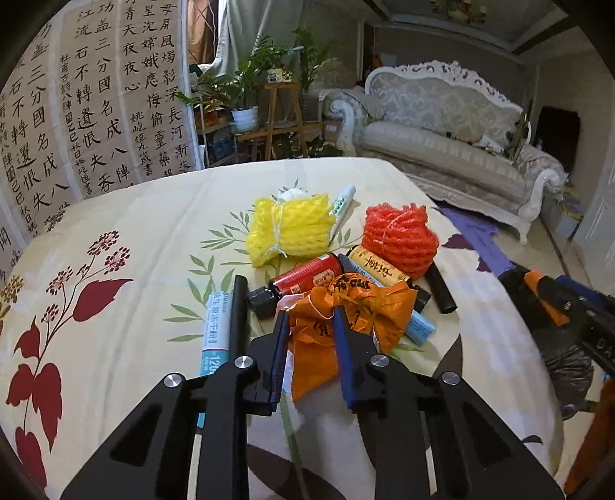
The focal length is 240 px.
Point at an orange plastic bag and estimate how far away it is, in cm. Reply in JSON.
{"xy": [376, 309], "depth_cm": 11.8}
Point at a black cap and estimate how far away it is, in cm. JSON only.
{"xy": [263, 301], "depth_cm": 14.9}
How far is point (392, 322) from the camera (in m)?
0.12
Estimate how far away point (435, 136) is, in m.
1.31
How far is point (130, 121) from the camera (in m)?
0.63
